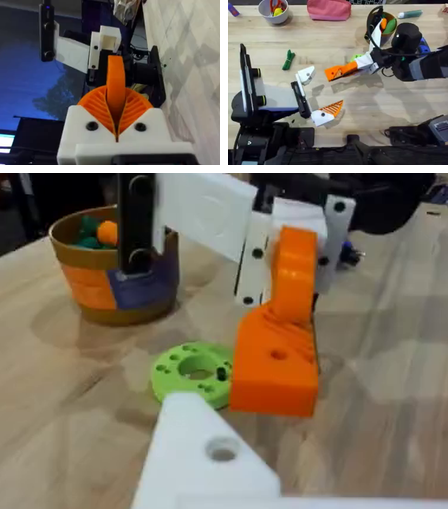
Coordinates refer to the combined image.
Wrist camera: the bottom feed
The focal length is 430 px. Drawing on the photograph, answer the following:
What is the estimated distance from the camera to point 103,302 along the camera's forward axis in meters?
0.497

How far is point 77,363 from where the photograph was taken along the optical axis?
47.1 centimetres

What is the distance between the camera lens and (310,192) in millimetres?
280

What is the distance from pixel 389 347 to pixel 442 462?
0.524 feet

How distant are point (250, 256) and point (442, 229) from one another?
23.69 inches

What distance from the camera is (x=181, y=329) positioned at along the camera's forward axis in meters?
0.513

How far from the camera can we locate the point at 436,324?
0.500 meters

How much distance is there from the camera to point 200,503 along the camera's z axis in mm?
105

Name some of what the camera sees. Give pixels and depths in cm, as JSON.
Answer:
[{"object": "green disc", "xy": [191, 370], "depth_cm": 43.9}]

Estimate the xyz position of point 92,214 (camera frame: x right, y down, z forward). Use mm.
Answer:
(-160, -155, 556)

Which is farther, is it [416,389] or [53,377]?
[53,377]

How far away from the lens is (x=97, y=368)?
1.510 feet

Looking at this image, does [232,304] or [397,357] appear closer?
[397,357]

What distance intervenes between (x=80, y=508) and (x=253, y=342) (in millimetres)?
209

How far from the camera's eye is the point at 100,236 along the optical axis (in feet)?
1.737

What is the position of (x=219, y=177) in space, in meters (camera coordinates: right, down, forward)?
(-0.003, -0.123, 0.328)

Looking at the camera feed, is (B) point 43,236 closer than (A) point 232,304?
No

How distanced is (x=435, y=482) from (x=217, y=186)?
0.283 meters
